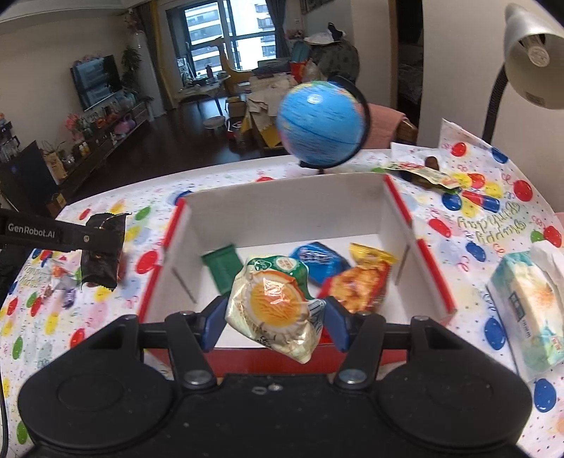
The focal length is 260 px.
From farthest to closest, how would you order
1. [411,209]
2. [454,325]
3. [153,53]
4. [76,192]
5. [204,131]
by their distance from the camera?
[153,53]
[204,131]
[76,192]
[411,209]
[454,325]

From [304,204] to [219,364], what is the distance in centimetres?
23.1

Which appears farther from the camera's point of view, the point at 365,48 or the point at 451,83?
the point at 365,48

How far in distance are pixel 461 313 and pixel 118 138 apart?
12.998 ft

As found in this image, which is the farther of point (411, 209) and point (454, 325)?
point (411, 209)

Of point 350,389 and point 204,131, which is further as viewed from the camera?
point 204,131

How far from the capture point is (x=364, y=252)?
309mm

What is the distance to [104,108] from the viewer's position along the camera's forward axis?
290.2cm

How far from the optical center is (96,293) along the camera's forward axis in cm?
37.4

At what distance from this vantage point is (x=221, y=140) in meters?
2.631

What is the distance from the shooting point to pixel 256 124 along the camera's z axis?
188.8 centimetres

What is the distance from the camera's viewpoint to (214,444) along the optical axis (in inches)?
1.42

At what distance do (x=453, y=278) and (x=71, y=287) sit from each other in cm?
63.8

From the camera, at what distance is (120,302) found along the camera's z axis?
356mm

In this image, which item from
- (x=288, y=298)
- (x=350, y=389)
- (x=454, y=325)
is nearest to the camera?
(x=350, y=389)

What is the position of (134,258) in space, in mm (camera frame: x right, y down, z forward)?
(-257, 33, 424)

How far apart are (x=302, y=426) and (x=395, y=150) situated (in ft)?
2.105

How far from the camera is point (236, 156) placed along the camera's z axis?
2.290 m

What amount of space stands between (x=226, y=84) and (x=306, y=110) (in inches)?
165.79

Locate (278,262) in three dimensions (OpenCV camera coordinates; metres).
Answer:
(0.001, 0.012, 0.139)

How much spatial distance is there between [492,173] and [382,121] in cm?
41.6

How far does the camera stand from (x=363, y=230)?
38.6cm

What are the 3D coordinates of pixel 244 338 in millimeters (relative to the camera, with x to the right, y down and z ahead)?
(-39, 117, 299)
